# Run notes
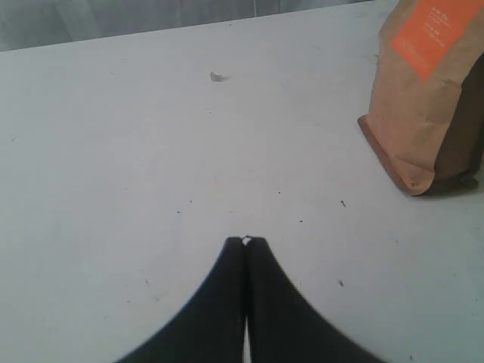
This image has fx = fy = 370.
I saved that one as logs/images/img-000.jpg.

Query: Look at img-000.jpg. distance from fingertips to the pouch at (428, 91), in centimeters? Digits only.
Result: 22.0
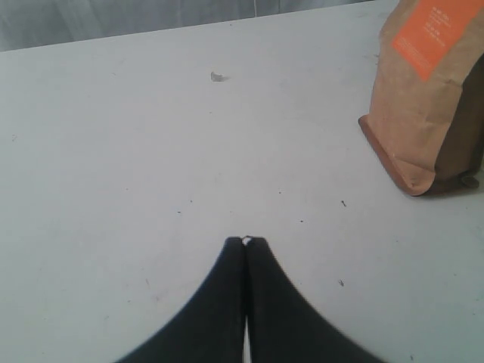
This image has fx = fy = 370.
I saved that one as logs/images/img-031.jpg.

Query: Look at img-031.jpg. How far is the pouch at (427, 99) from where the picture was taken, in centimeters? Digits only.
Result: 27.4
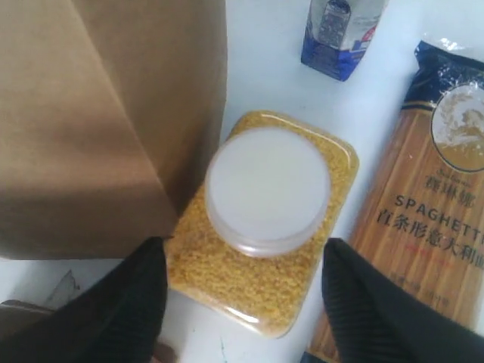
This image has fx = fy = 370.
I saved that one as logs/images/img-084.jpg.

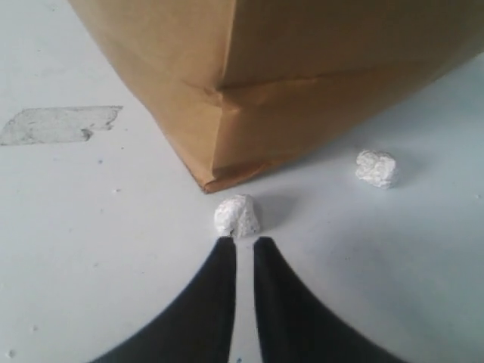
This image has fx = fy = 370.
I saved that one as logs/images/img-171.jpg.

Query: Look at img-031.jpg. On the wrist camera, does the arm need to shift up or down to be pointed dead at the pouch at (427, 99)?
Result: up
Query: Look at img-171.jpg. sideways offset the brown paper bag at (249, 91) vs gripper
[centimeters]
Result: 0.1 to the right
